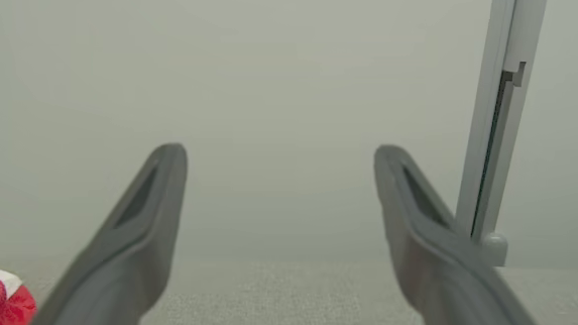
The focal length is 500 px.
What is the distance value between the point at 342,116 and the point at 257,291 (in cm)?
33.1

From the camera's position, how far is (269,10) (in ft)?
2.045

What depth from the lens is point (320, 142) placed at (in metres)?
0.692

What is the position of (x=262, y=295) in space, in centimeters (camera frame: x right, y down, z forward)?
(-2.1, 10.6, 40.3)

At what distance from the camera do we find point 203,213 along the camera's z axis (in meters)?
0.735

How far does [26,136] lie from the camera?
27.25 inches

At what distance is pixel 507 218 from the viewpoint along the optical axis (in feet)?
2.424

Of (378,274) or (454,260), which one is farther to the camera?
(378,274)

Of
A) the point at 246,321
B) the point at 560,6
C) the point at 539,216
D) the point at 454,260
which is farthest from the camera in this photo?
the point at 539,216

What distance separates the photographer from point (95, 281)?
7.4cm

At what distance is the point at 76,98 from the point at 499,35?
0.575 metres

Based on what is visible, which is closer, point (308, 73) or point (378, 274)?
point (378, 274)

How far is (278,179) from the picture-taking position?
0.714m

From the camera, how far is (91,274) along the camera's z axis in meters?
0.075

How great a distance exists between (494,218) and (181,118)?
1.579 ft

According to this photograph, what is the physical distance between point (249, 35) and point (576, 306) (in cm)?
46.3

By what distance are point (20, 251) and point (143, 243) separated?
0.794 m

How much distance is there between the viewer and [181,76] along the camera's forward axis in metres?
0.658

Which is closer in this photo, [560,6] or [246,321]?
[246,321]

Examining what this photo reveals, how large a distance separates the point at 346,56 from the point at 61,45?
377mm

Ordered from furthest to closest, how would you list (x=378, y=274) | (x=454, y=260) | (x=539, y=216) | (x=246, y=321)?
(x=539, y=216) > (x=378, y=274) > (x=246, y=321) > (x=454, y=260)

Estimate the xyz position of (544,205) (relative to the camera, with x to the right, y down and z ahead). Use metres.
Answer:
(0.378, 0.064, 0.729)

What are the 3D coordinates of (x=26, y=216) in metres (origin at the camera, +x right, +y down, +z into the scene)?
(-0.389, 0.080, 0.742)
